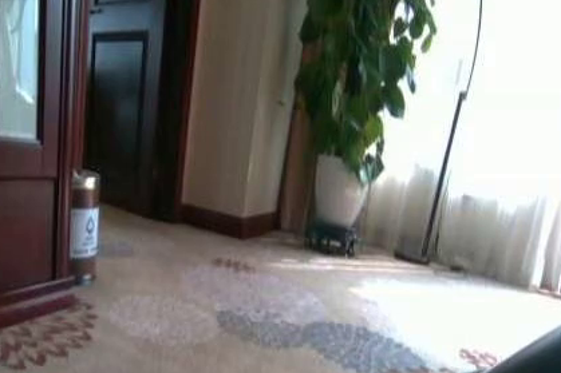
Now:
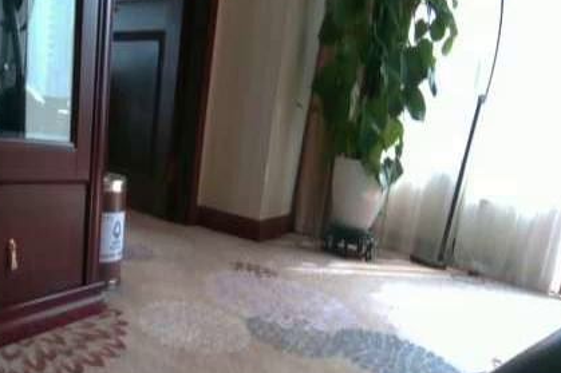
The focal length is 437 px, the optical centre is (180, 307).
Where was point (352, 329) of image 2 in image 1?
[323, 322]
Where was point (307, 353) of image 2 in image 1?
[274, 344]
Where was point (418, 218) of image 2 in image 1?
[402, 214]
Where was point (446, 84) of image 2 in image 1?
[424, 82]
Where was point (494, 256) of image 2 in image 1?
[477, 251]
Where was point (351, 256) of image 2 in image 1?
[334, 252]
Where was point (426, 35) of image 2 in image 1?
[405, 33]
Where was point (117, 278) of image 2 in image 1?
[91, 274]
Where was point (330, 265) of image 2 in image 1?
[311, 261]
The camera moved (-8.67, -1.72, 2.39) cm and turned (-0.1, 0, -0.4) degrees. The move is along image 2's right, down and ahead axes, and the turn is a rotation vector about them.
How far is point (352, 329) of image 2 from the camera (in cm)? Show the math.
Same point in image 1: (323, 322)
Lens distortion: small
With the camera's turn undone = (323, 322) rotated by (0.1, 0, 0.4) degrees = (323, 322)
Disparity in x = 323 − 352 = -29 px
Pixels from centre = 323 − 180 = 143 px
Depth = (focal length × move right − pixels from centre × move ahead) ÷ disparity = (437 × (-8.67) − 143 × 2.39) ÷ (-29) = (-3788.79 − 341.77) ÷ (-29) = -4130.56 ÷ (-29) = 142.4 cm
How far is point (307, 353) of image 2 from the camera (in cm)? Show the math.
Same point in image 1: (274, 344)
Lens distortion: small, but non-square pixels can throw off triangulation
Depth by eye ≈ 119.6 cm
